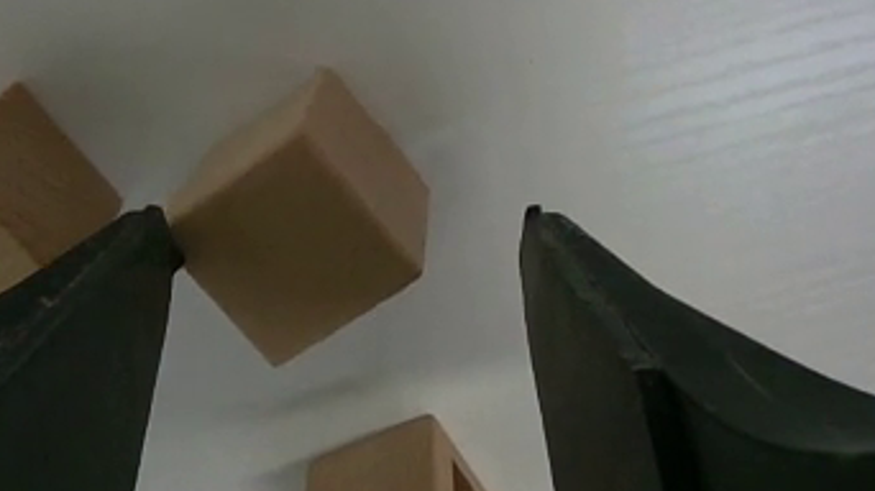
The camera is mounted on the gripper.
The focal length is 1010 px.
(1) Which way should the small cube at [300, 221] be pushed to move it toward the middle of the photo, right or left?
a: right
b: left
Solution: a
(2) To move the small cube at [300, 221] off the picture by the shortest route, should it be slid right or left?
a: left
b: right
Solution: a
